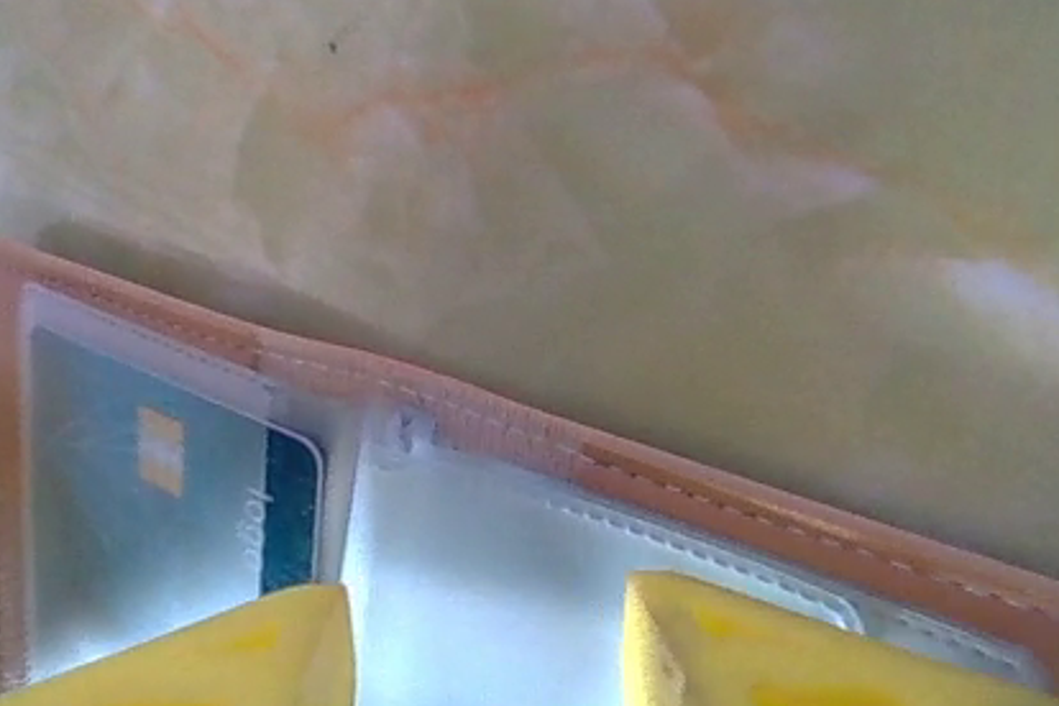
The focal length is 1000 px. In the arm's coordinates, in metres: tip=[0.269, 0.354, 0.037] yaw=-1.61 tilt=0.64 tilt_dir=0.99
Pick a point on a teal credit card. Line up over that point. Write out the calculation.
Teal credit card: pixel (172, 502)
Where the gripper would land: (567, 557)
Error right in the picture ≈ -0.056 m
Error up in the picture ≈ -0.003 m
Picture right, in the arm's axes = (cos(yaw), sin(yaw)) = (cos(-1.61), sin(-1.61)) = (-0.039, -0.999)
Picture up, in the arm's axes = (-sin(yaw), cos(yaw)) = (0.999, -0.039)
Move = error right × picture right + error up × picture up = -0.056 × (-0.039, -0.999) + (-0.003) × (0.999, -0.039) = (-0.001, 0.056) m
Target = tip + move = (0.269, 0.354) + (-0.001, 0.056) = (0.268, 0.410) m
Length of the move = √((-0.001)² + 0.056²) = 0.056 m
Already lined up (within 0.02 m)? 0.056 ≥ 0.02, so no
